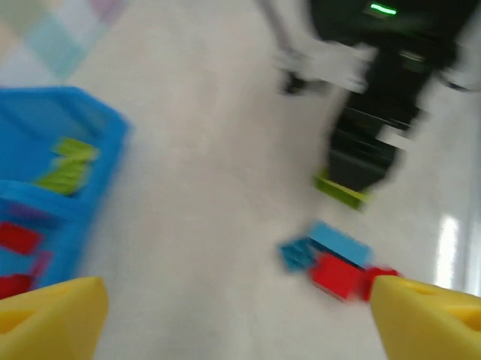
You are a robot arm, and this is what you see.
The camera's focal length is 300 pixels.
Pushing the red lego at pixel (338, 277) from its left side in the image, would it travel toward the middle or the edge of the photo?
=> the edge
Gripper's leading side when heading for the blue brick at pixel (326, 239), camera view: right or left?
=> right
If a printed copy of the photo were rotated by 180 degrees twice, where would the blue brick at pixel (326, 239) be, left or right?
=> right
